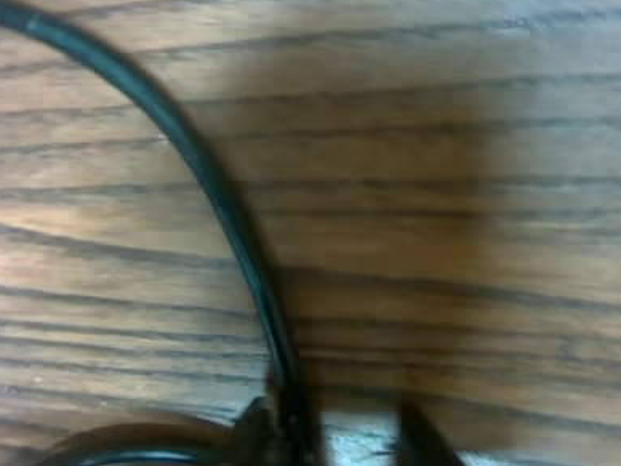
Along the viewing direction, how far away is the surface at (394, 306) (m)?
Roughly 0.091m.
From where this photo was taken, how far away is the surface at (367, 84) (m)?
About 0.084m from the camera.
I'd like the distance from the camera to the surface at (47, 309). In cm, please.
It's roughly 10.4cm from the lens.
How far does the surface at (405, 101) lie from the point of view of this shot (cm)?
That's 8.4cm.
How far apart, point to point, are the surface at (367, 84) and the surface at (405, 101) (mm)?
It comes to 7mm.
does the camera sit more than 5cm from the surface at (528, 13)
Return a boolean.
true
